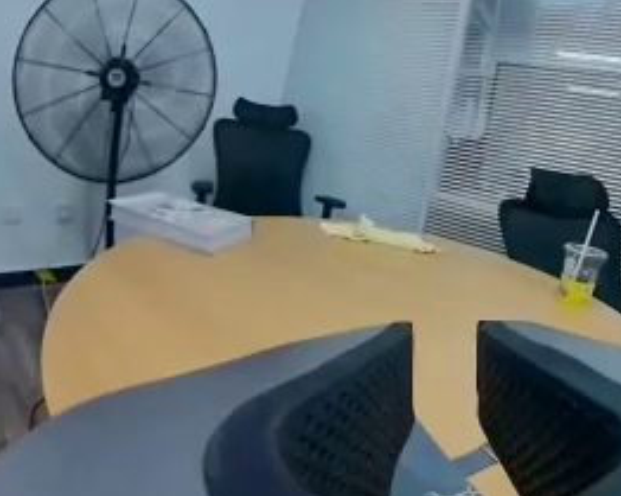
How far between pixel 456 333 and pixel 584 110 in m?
1.192

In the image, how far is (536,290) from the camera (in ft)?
2.302

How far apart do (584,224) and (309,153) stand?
146.7 cm

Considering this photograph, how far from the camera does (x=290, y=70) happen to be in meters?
2.066

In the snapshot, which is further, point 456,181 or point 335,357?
point 456,181

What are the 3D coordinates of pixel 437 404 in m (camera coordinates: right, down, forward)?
(0.127, 0.178, 0.381)

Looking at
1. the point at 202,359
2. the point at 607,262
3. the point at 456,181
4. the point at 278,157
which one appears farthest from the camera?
the point at 278,157

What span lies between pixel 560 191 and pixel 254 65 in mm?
1851

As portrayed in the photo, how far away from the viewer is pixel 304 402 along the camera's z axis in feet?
0.266

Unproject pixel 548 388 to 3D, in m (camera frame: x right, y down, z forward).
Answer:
(0.049, 0.034, 0.068)

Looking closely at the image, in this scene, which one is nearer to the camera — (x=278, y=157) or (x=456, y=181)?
(x=456, y=181)

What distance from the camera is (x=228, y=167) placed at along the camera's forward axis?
1.825 metres

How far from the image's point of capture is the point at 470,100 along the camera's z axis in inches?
54.16

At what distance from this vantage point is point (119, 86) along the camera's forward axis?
4.301 ft

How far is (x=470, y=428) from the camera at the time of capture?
344mm

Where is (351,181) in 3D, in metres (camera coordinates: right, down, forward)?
(0.205, -0.338, 1.848)

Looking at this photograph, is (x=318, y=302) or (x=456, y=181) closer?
(x=318, y=302)

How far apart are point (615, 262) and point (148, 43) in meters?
1.960

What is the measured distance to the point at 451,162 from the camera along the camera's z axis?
58.86 inches

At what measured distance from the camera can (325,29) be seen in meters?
1.844

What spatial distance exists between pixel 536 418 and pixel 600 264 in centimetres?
74.4

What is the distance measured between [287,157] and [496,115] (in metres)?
1.095

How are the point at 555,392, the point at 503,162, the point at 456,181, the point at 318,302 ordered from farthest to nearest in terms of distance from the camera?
the point at 456,181 → the point at 503,162 → the point at 318,302 → the point at 555,392
